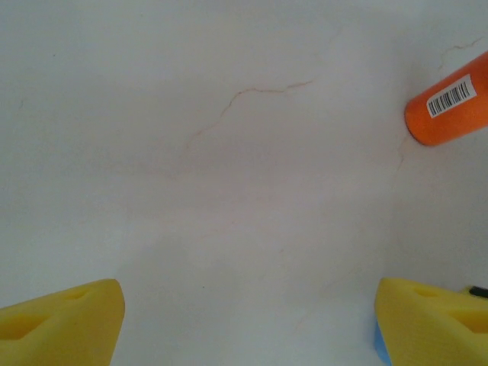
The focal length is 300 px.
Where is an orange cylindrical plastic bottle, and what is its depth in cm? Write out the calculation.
Pixel: (450, 110)
Endpoints: (441, 81), (473, 130)
Apparent size = sqrt((473 - 441)^2 + (130 - 81)^2) = 59 px
Real size ≈ 4.8 cm
Depth = focal length * real size / apparent size = 300 * 4.8 / 59 = 24.4 cm
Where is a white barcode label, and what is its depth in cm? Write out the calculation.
Pixel: (460, 91)
Endpoints: (446, 88), (456, 106)
Apparent size = sqrt((456 - 446)^2 + (106 - 88)^2) = 21 px
Real size ≈ 1.7 cm
Depth = focal length * real size / apparent size = 300 * 1.7 / 21 = 24.3 cm
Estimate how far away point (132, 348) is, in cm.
18.5
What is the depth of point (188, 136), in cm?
22.4
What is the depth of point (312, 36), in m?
0.275
